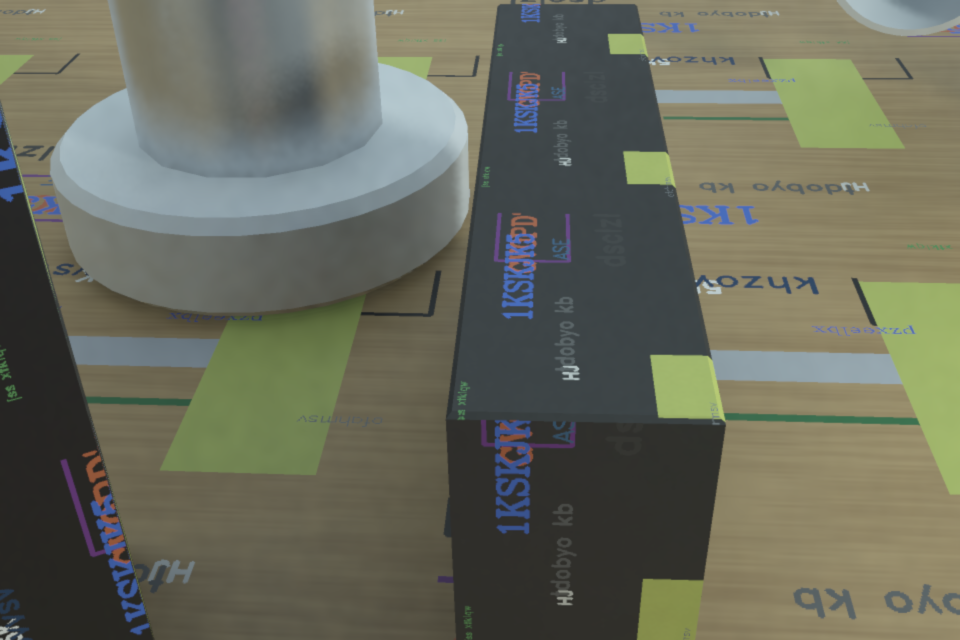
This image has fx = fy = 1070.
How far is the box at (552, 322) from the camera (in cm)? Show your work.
Physical span ≈ 3.7 cm
Endpoints: (458, 322), (703, 322)
Span in the image = 703 − 458 = 245 px
Depth = focal length × physical span / span in the image = 1070 × 3.7 / 245 = 16.2 cm
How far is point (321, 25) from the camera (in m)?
0.320
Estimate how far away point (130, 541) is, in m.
0.254
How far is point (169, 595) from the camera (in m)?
0.240
